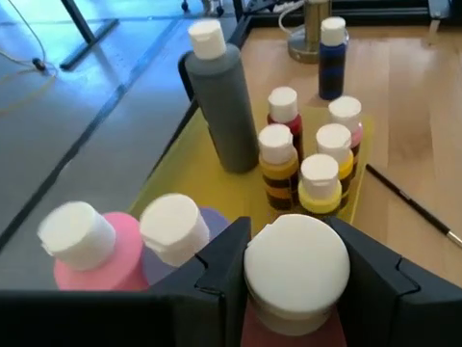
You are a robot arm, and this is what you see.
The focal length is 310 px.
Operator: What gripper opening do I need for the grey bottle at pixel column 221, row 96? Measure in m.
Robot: Maybe 0.05 m.
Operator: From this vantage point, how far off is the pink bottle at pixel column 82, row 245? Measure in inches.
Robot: Estimated at 6 in.
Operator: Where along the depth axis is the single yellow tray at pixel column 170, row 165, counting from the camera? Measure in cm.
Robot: The single yellow tray at pixel column 170, row 165 sits about 33 cm away.
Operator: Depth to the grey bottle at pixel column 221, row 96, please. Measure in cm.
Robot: Its depth is about 28 cm.
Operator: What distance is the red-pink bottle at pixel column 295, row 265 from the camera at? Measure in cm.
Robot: It's 8 cm away.
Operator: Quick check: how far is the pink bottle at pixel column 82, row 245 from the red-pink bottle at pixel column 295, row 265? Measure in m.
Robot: Straight line: 0.11 m.
